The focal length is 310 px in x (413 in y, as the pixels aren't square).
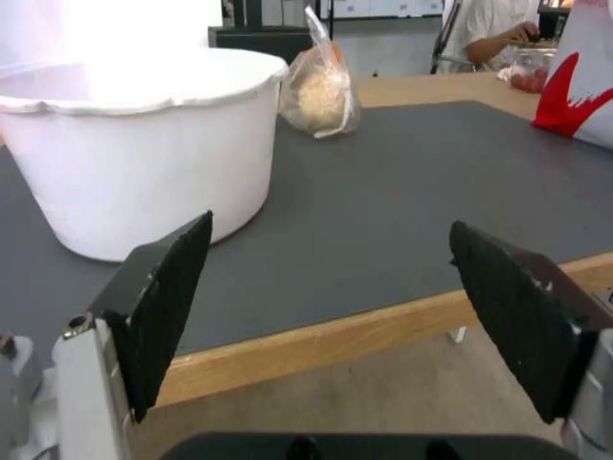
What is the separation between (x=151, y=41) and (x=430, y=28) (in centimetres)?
323.3

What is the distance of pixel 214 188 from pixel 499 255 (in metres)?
0.20

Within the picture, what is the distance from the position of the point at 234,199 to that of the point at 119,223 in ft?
0.28

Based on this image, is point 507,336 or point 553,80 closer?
point 507,336

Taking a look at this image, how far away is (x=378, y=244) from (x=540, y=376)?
0.583 ft

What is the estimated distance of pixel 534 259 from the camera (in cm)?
9.3

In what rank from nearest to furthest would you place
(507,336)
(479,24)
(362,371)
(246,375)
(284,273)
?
(507,336) → (246,375) → (284,273) → (362,371) → (479,24)

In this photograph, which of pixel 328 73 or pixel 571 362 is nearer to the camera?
pixel 571 362

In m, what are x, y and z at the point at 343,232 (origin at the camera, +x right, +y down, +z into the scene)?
(0.031, 0.002, 0.272)

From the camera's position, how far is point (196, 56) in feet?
1.19

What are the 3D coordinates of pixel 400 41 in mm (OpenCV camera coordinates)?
(947, -1445, 3192)

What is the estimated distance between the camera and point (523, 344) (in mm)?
89

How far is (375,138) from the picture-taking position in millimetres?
453

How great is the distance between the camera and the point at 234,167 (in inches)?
9.61

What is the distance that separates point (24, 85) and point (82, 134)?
0.15 meters

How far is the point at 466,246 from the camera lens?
0.378 ft

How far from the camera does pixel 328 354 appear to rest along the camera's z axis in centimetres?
20.4

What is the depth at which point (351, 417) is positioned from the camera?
3.622 feet

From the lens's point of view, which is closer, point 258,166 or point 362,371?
point 258,166

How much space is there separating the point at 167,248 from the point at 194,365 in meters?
0.10

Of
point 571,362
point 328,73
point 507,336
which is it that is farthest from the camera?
point 328,73

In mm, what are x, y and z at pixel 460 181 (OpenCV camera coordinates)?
(170, -41, 347)

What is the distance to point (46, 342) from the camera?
18.1cm
